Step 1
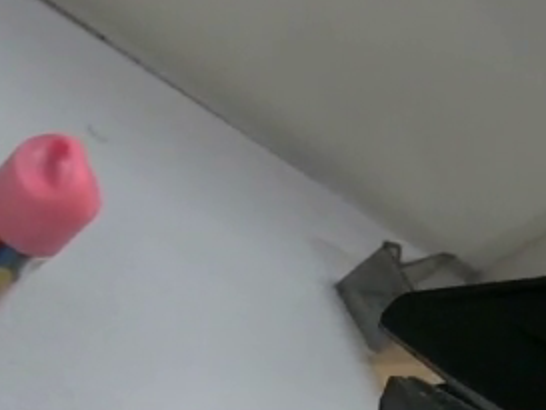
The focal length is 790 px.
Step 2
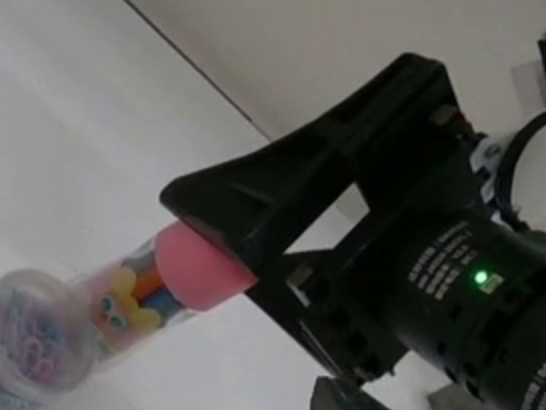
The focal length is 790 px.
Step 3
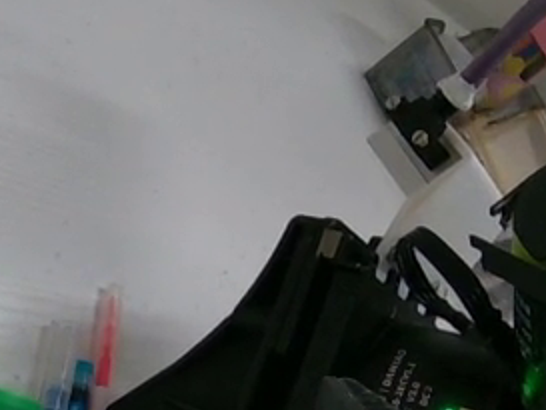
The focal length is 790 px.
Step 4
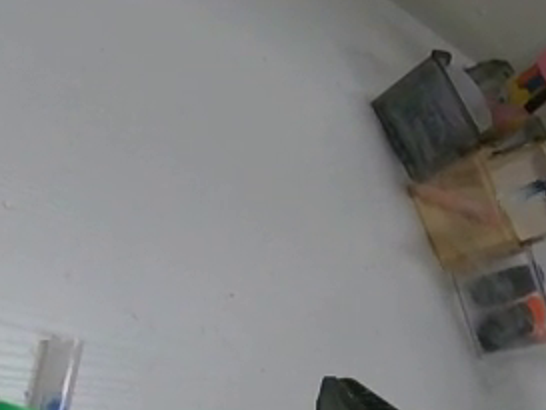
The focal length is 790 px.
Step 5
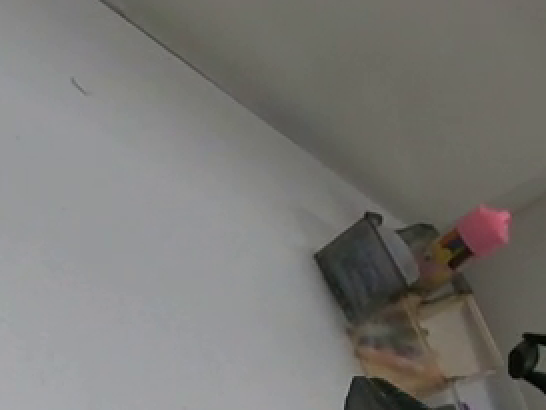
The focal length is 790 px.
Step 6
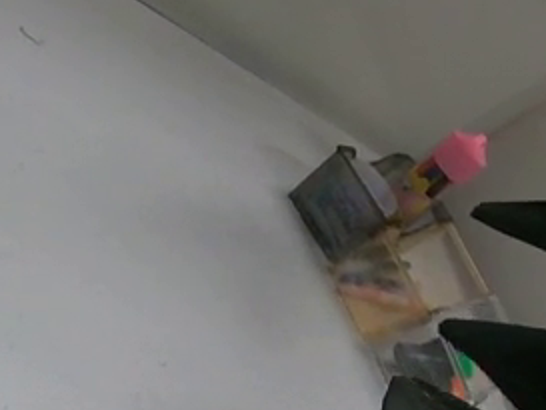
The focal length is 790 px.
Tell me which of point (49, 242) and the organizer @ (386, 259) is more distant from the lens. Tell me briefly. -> That would be the organizer @ (386, 259).
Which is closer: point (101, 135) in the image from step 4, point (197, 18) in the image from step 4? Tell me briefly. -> Point (101, 135) in the image from step 4 is the nearer one.
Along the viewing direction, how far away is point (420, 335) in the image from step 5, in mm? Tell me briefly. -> I'd estimate 649 millimetres.
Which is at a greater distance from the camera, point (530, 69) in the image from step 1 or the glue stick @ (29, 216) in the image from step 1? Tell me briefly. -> Point (530, 69) in the image from step 1 is the more distant one.
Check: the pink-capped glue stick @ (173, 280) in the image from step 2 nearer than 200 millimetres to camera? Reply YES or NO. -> NO
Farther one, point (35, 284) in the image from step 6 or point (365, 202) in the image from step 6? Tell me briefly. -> Point (365, 202) in the image from step 6, I'd say.
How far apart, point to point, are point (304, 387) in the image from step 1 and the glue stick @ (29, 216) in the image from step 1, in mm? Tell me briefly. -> Straight line: 338 millimetres.
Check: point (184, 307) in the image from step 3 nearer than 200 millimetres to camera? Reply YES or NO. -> NO
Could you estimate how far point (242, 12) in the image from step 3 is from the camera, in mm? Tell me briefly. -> It's 536 millimetres away.
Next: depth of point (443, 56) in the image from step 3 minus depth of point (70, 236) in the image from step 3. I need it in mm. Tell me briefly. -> Point (443, 56) in the image from step 3 sits 251 millimetres further back.
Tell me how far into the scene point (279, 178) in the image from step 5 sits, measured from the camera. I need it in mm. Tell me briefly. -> I'd estimate 736 millimetres.
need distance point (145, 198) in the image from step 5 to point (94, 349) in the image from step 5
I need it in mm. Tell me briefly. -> Straight line: 146 millimetres.
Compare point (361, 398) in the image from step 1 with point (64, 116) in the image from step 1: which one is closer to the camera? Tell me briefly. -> I'd say point (64, 116) in the image from step 1.
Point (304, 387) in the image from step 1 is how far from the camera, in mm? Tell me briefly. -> Depth: 584 millimetres.
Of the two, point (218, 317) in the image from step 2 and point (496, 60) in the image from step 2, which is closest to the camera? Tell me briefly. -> Point (218, 317) in the image from step 2 is closer.
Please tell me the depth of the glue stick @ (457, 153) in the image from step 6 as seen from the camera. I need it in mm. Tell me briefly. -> The camera is 717 millimetres from the glue stick @ (457, 153) in the image from step 6.
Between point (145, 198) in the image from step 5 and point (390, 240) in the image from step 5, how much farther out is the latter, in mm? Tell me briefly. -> Approximately 144 millimetres.
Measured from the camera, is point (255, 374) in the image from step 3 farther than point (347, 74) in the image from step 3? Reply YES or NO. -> NO
